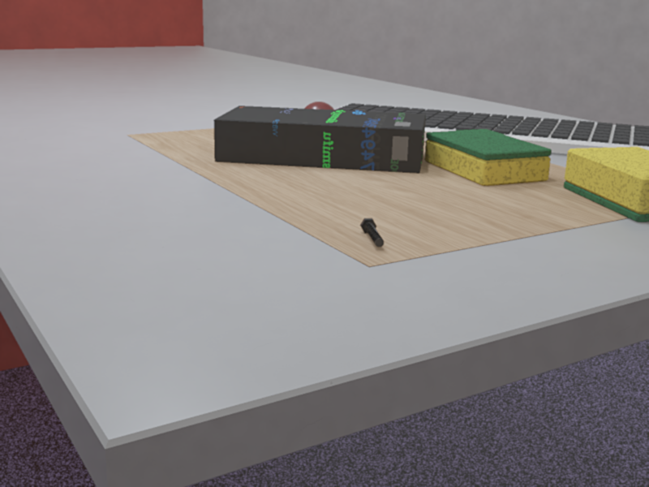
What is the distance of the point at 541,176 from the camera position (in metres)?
0.66

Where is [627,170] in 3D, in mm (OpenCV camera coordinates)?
(215, -52, 559)

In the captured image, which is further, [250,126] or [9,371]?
[9,371]

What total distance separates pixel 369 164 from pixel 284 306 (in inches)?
12.22

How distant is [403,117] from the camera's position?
725 millimetres

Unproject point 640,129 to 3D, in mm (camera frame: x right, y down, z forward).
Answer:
(330, -119, 821)

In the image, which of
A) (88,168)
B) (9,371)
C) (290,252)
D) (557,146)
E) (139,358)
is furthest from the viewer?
(9,371)

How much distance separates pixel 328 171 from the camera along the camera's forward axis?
2.226 feet

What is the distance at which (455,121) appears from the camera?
0.84 m

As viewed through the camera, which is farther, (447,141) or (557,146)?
(557,146)

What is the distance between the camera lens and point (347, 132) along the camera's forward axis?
0.68 metres

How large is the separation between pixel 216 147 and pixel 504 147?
0.25 m

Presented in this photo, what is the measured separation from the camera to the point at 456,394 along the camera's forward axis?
363 millimetres

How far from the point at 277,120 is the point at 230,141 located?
0.148 feet

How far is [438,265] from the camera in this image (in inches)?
18.06

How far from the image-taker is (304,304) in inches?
15.64

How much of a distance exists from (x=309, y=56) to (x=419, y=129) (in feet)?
8.87

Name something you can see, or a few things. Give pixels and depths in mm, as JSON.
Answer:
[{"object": "sponge", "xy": [611, 178], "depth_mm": 576}, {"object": "box", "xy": [320, 139], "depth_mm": 682}]
